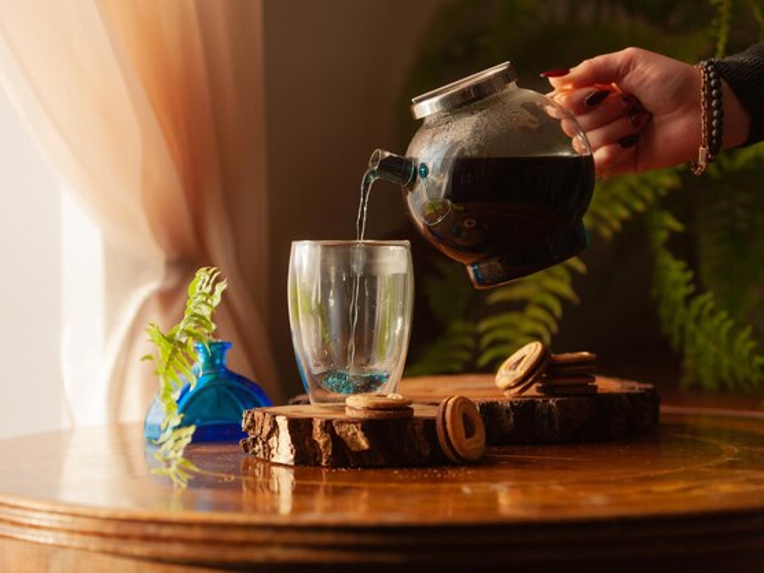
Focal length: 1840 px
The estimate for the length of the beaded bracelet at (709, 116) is 0.09 m.
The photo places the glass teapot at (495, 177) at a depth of 1.27 m.
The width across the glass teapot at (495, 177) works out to 0.13 m.
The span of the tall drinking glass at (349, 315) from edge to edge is 0.09 m.
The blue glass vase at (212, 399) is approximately 0.09 m in width.
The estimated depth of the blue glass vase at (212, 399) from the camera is 1.39 m.
